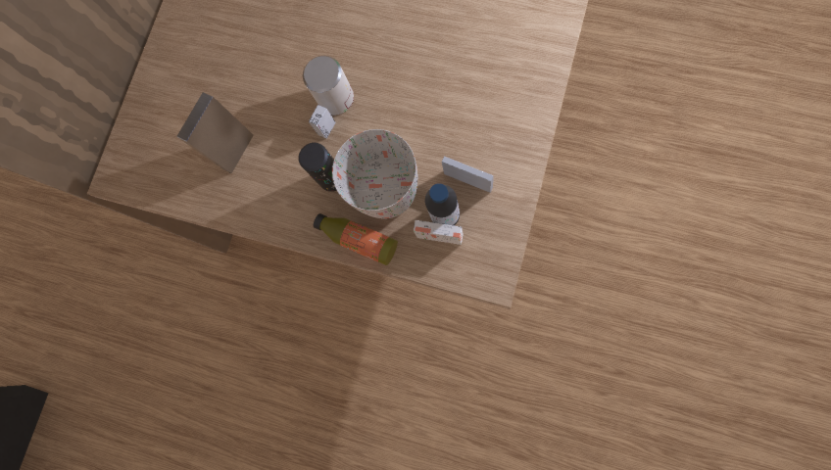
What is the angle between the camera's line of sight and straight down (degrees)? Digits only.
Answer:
14
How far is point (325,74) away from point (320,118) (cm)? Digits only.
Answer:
8.2
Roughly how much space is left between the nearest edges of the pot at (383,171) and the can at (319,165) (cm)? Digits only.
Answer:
0.7
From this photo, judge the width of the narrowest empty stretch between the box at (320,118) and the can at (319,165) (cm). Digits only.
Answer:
5.9
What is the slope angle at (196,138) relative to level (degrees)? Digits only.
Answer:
90
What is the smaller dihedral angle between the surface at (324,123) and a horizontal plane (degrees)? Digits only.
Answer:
89
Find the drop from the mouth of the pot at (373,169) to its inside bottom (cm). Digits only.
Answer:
11.2
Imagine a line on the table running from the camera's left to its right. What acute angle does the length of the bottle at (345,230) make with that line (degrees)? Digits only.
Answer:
25
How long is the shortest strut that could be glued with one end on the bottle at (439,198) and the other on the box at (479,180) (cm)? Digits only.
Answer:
4.5
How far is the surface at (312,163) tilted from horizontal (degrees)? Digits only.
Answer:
2
